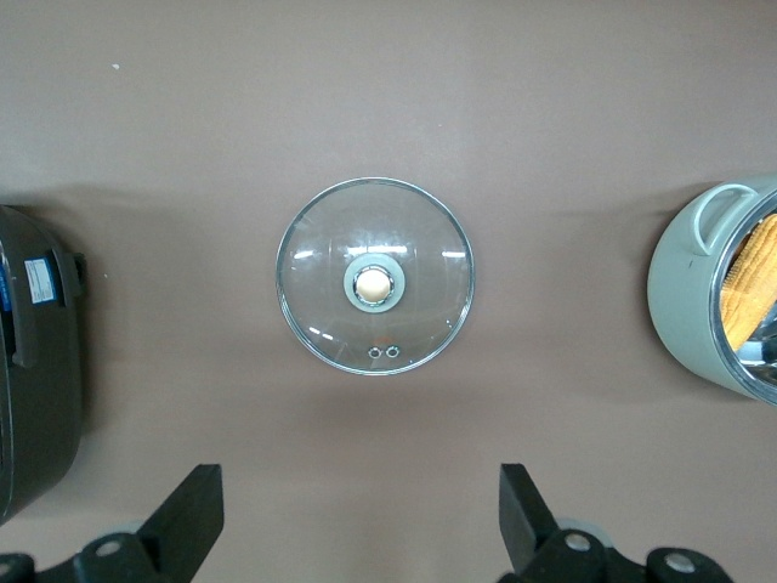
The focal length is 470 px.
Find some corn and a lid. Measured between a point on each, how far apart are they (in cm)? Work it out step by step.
Corn: at (753, 271), depth ≈ 49.6 cm
Lid: at (374, 278), depth ≈ 51.3 cm
Offset across the image ≈ 40.3 cm
Depth offset = 51.3 − 49.6 = 1.7 cm
Total distance = √(offset across the image² + depth offset²) = √(40.3² + 1.7²) = 40.3 cm
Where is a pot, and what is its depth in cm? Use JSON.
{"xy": [697, 293], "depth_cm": 45.9}
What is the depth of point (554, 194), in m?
0.555
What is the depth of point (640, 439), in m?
0.596
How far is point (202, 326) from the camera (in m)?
0.582
